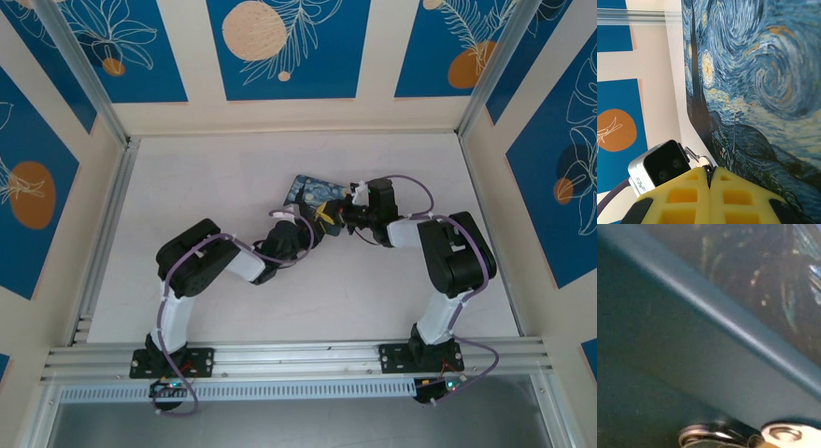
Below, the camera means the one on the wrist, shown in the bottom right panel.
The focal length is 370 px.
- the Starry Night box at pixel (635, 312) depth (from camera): 4.4 cm.
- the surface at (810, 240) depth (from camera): 6.6 cm.
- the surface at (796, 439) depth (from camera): 5.8 cm.
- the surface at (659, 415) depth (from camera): 7.0 cm.
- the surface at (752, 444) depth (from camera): 6.9 cm.
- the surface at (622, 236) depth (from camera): 3.9 cm.
